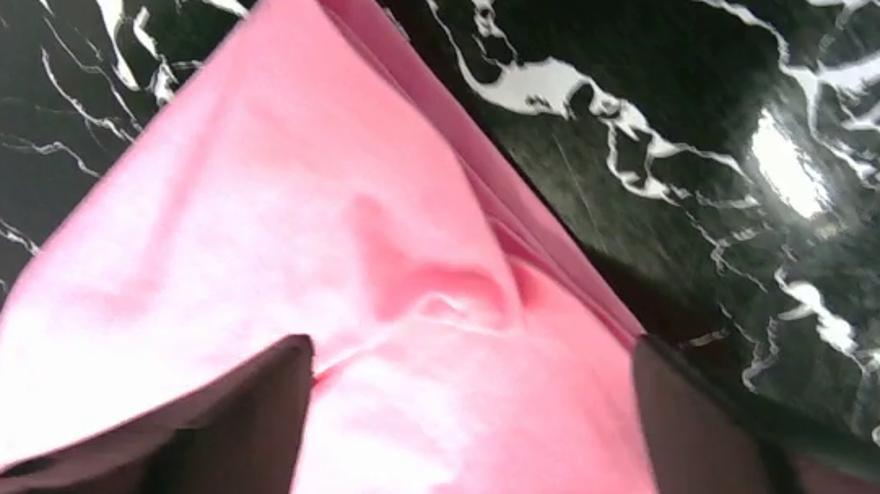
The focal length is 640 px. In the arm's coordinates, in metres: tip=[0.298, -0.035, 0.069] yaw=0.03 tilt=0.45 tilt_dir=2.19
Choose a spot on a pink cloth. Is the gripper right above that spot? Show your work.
Pink cloth: pixel (314, 192)
Spot straight below the gripper: (514, 259)
Gap right in the picture ≈ -0.066 m
Gap up in the picture ≈ 0.014 m
Picture right, in the arm's axes = (cos(yaw), sin(yaw)) = (cos(0.03), sin(0.03)) = (1.000, 0.030)
Picture up, in the arm's axes = (-sin(yaw), cos(yaw)) = (-0.030, 1.000)
Move = gap right × picture right + gap up × picture up = -0.066 × (1.000, 0.030) + 0.014 × (-0.030, 1.000) = (-0.066, 0.012) m
New position = tip + move = (0.298, -0.035) + (-0.066, 0.012) = (0.232, -0.023) m
Distance to move = √((-0.066)² + 0.012²) = 0.067 m
Lined up (within 0.02 m)? 0.067 ≥ 0.02, so no
